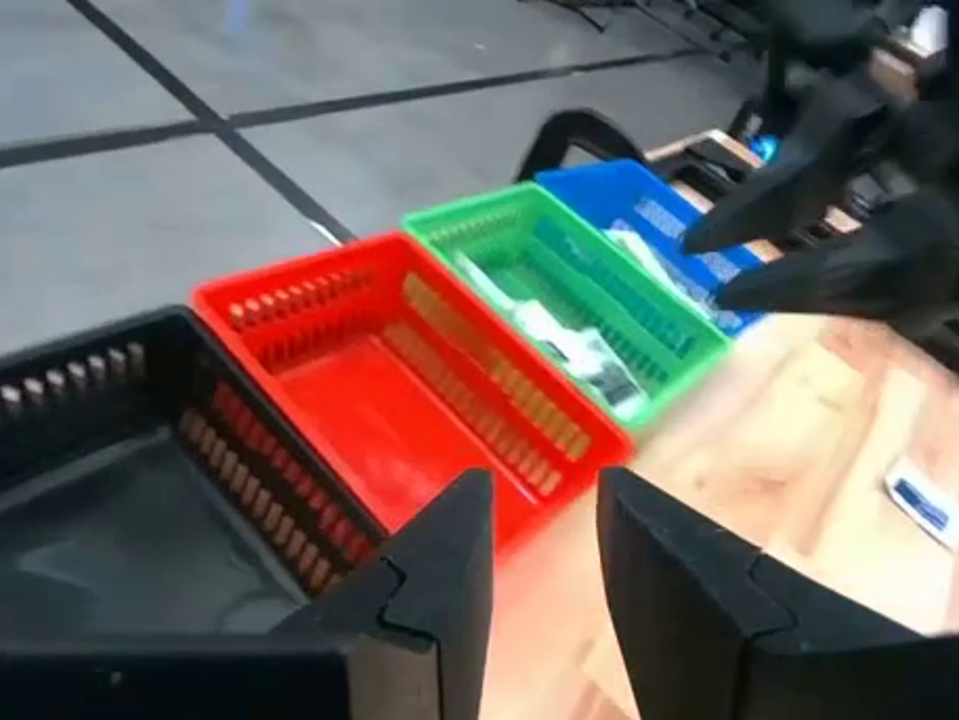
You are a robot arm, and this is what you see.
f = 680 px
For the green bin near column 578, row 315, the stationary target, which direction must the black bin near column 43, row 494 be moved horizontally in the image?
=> Right
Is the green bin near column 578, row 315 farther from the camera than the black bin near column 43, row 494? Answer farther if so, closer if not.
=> Farther
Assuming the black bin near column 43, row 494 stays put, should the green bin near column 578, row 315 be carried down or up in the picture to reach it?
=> Down
